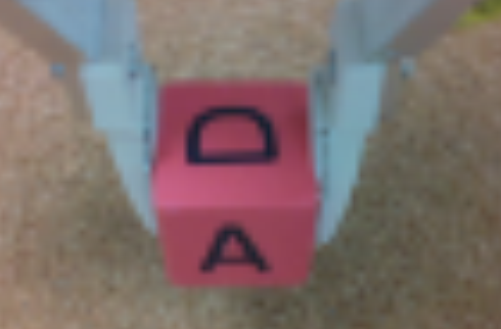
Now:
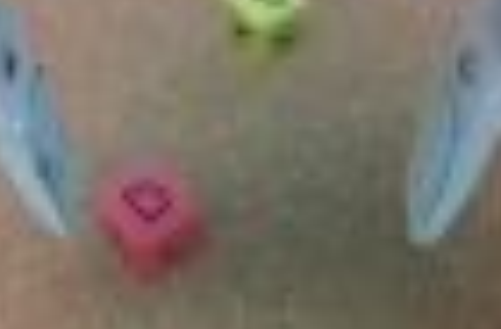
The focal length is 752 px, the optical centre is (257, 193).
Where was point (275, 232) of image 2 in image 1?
[395, 234]
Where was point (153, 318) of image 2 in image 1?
[199, 293]
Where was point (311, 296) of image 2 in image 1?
out of view
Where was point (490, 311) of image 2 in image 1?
out of view
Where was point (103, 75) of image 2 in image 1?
out of view
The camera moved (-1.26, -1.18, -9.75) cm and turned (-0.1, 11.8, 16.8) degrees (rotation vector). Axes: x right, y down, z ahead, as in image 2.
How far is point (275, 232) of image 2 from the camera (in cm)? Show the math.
Match in image 1: (395, 234)
Lens distortion: small
Corrected for the turn = (395, 234) rotated by (0.1, -11.8, -16.8) degrees = (246, 213)
Shift in x = 246 - 275 = -29 px
Pixels from centre = 246 - 257 = -11 px
Depth = (focal length * move right - pixels from centre * move ahead) / shift = (752 * (-1.26) - (-11) * (-9.75)) / (-29) = (-947.52 - 107.25) / (-29) = -1054.77 / (-29) = 36.4 cm
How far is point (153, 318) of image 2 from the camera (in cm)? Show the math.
Match in image 1: (199, 293)
Lens distortion: small
Corrected for the turn = (199, 293) rotated by (0.1, -11.8, -16.8) degrees = (74, 331)
Shift in x = 74 - 153 = -79 px
Pixels from centre = 74 - 257 = -183 px
Depth = (focal length * move right - pixels from centre * move ahead) / shift = (752 * (-1.26) - (-183) * (-9.75)) / (-79) = (-947.52 - 1784.25) / (-79) = -2731.77 / (-79) = 34.6 cm
